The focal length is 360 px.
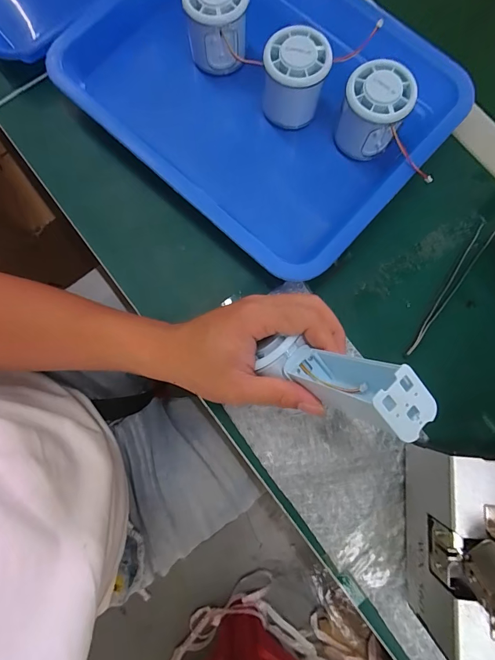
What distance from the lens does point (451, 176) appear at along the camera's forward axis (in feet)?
1.083

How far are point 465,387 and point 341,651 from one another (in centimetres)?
95.0

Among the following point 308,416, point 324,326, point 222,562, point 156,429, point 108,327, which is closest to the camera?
point 324,326

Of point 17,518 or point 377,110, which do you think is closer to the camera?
point 17,518

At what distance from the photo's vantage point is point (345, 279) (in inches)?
13.07

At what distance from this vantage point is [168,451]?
1.513ft

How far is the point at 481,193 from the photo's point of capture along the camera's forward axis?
1.126ft

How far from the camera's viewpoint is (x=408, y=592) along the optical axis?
0.930 ft

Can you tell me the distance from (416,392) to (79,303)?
262 mm

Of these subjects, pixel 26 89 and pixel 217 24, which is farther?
pixel 26 89

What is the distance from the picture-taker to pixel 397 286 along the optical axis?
13.15 inches

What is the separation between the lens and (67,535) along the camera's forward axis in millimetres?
277

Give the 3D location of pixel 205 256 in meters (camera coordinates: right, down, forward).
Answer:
(-0.039, -0.069, 0.341)

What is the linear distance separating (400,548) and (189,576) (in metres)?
0.844

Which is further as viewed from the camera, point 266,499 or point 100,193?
point 266,499

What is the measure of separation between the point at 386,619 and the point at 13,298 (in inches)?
15.31

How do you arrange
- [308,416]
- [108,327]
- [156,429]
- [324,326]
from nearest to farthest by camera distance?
[324,326]
[108,327]
[308,416]
[156,429]

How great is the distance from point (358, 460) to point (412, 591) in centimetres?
10.4

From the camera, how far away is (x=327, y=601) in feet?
3.044

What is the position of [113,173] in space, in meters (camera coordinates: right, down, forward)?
(-0.126, -0.147, 0.343)

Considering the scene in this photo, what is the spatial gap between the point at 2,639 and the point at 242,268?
0.300m

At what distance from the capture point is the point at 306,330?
246 millimetres

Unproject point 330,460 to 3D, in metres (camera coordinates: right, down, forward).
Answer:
(0.067, 0.105, 0.296)
